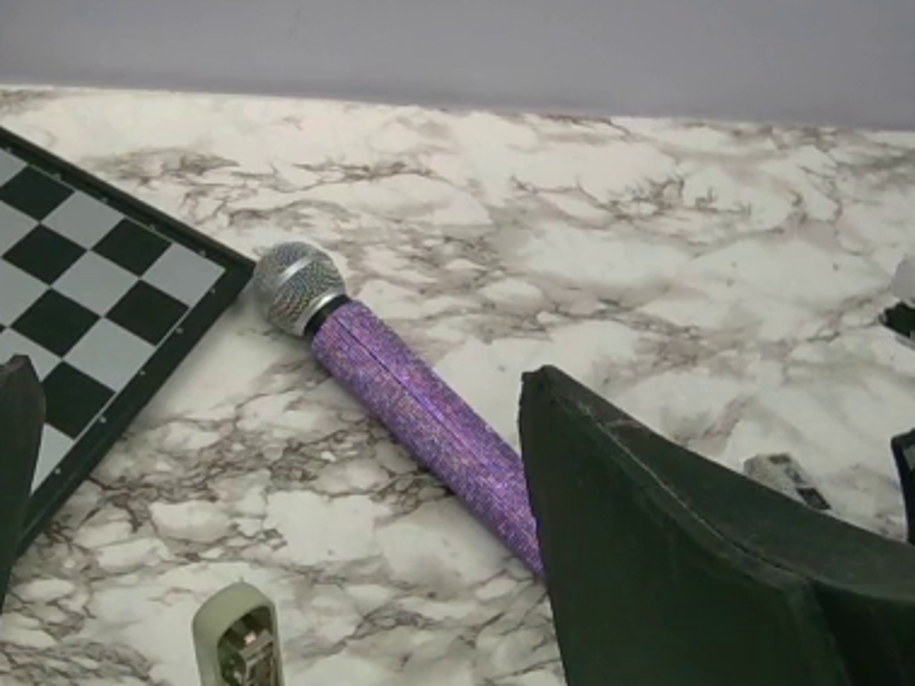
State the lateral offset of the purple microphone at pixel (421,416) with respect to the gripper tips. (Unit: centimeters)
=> For the purple microphone at pixel (421,416): 6.1 cm right.
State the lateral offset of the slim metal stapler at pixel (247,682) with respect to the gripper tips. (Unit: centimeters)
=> For the slim metal stapler at pixel (247,682): 1.9 cm left.
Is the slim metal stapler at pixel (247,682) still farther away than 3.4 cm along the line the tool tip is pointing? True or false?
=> false
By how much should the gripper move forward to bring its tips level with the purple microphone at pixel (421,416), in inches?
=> That'd be 7.1 in.
